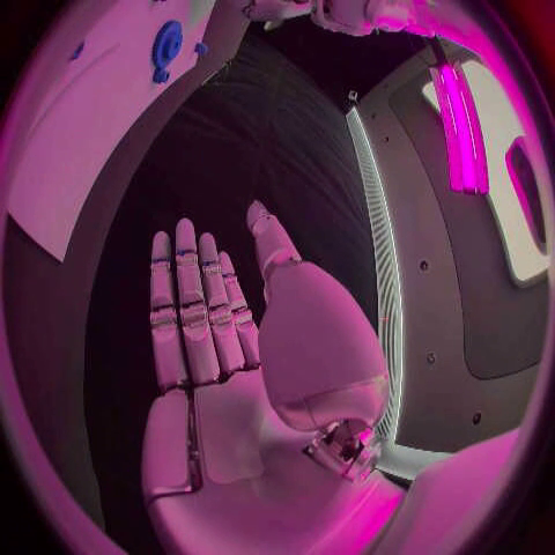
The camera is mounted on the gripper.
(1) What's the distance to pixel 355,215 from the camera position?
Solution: About 118.3 centimetres.
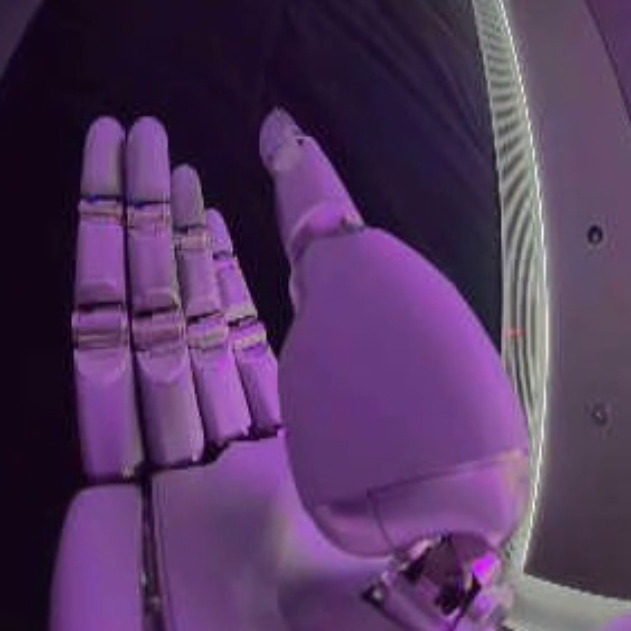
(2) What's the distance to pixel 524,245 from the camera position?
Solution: About 114.6 centimetres.
